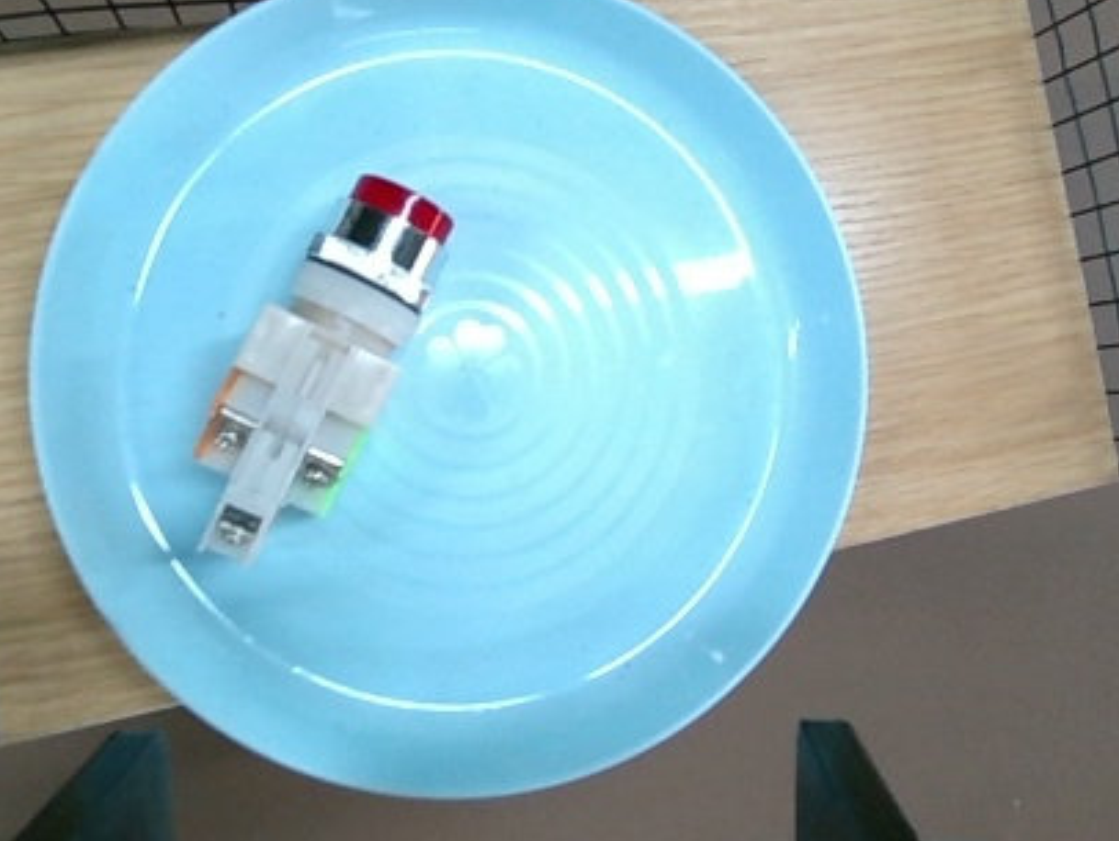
Physically, the button at (326, 403) is about 8.2 cm in length.
Width-wise, the button at (326, 403) comes in at 2.9 cm.
The range from the camera to the plate at (602, 497) is 25.5 cm.
The estimated distance from the plate at (602, 497) to the button at (326, 403) is 7.7 cm.
